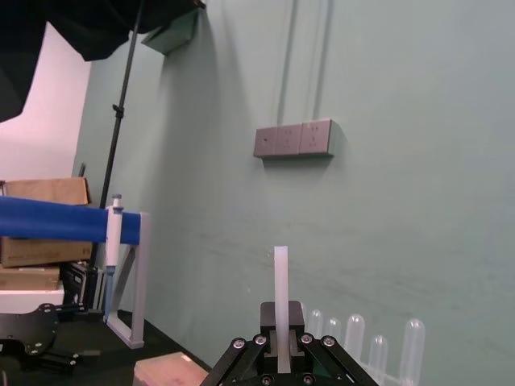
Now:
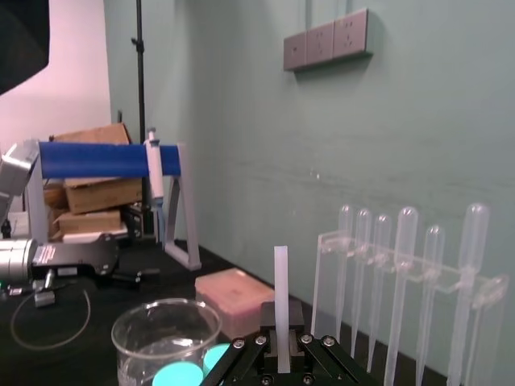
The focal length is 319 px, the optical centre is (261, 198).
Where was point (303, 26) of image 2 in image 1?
[275, 122]
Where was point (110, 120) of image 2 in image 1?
[71, 172]
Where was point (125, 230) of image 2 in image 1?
[61, 291]
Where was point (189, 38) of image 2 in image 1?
[169, 111]
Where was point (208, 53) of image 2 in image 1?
[184, 128]
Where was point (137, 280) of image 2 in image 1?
[72, 362]
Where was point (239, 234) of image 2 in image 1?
[188, 309]
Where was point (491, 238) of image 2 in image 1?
[431, 339]
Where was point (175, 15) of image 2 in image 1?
[158, 90]
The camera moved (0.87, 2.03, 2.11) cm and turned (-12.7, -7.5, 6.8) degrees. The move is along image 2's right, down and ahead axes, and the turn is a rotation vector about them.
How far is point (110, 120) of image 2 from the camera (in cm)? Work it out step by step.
Match in image 1: (71, 172)
Lens distortion: small
Without the rotation = (71, 172) rotated by (12.7, 7.5, -6.8) degrees = (113, 123)
Parallax in x = 113 - 110 = 3 px, too small to triangulate
Depth: about 251.5 cm
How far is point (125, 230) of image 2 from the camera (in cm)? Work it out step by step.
Match in image 1: (61, 291)
Lens distortion: small
Without the rotation = (61, 291) rotated by (12.7, 7.5, -6.8) degrees = (129, 232)
Parallax in x = 129 - 125 = 4 px, too small to triangulate
Depth: about 177.4 cm
